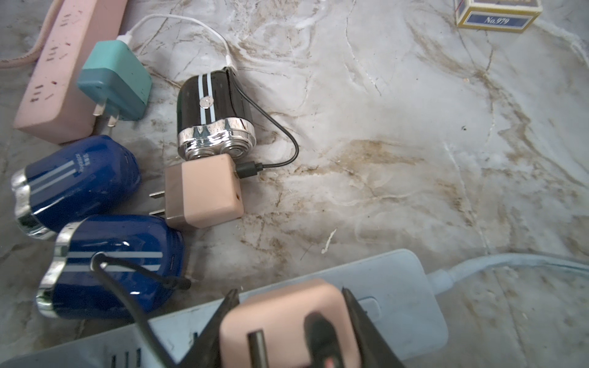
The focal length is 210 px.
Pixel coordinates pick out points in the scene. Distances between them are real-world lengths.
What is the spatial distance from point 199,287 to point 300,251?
2.79 inches

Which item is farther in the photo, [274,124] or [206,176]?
[274,124]

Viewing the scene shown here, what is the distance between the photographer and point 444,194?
5.82 inches

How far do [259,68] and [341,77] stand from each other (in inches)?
3.11

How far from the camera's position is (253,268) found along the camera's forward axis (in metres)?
0.139

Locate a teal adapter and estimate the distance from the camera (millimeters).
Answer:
(115, 86), 159 millimeters

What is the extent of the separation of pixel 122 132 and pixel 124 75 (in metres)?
0.046

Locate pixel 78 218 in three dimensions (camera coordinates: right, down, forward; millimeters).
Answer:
(-139, 22, 136)

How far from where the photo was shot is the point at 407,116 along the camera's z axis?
172 mm

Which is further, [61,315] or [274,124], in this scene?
[274,124]

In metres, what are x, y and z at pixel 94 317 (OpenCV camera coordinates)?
(-0.110, 0.071, 0.116)

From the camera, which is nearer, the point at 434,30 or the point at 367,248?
the point at 367,248

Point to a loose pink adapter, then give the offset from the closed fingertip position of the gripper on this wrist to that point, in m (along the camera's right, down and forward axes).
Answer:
(204, 191), offset (-0.055, -0.045, 0.036)

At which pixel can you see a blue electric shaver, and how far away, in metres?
(118,265), 0.115 metres

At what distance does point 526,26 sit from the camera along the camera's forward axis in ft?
0.628

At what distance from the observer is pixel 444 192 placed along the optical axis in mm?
148

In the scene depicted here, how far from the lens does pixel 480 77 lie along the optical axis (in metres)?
0.181

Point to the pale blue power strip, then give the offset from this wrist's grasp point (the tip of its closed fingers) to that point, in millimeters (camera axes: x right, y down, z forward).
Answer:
(392, 297), offset (51, 3, 7)

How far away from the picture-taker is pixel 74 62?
17.4 centimetres

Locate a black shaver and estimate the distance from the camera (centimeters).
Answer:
(210, 109), 14.6 centimeters

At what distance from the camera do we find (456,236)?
0.453 feet
